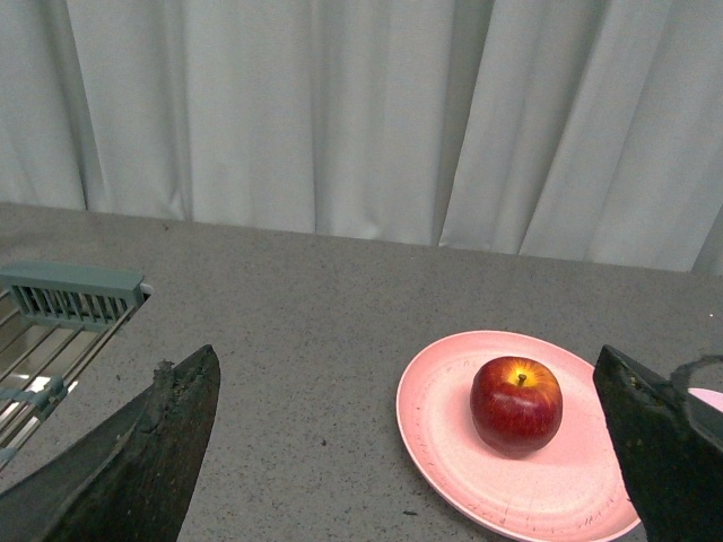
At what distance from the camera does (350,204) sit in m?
0.716

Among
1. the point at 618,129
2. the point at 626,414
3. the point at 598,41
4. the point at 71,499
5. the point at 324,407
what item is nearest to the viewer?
the point at 71,499

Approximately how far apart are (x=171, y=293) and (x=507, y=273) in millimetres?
478

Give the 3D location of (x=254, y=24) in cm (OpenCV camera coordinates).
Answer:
(-13.7, -32.9, 58.0)

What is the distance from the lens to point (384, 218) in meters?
0.717

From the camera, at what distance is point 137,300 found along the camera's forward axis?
60.9 cm

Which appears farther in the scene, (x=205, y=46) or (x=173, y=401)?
(x=205, y=46)

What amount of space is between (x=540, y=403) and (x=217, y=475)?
27.5 cm

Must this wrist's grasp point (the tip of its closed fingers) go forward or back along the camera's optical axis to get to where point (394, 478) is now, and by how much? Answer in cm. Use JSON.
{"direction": "forward", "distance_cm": 28.3}

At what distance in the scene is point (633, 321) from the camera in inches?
23.19

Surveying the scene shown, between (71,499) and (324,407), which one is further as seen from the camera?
(324,407)

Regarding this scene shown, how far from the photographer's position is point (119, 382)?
1.532ft

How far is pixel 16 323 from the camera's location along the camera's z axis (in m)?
0.636

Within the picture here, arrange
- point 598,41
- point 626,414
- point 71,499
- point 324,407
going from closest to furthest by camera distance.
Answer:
1. point 71,499
2. point 626,414
3. point 324,407
4. point 598,41

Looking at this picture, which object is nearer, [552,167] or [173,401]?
[173,401]

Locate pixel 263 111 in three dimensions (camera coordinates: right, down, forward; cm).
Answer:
(-13.8, -23.8, 64.2)

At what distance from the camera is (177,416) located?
0.079m

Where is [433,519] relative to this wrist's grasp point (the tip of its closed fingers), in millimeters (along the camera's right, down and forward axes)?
(48, 174, 254)

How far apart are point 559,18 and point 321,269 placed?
441mm

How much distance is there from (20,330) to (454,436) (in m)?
0.603

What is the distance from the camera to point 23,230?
721 mm

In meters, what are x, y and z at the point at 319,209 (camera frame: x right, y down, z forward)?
(-0.067, -0.111, 0.732)

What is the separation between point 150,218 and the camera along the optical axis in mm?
768

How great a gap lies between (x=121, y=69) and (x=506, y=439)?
2.239 ft

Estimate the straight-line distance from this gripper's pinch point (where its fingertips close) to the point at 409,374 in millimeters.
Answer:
358

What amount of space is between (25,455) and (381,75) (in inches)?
22.62

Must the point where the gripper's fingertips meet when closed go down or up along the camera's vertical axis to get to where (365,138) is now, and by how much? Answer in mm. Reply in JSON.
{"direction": "up", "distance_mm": 220}
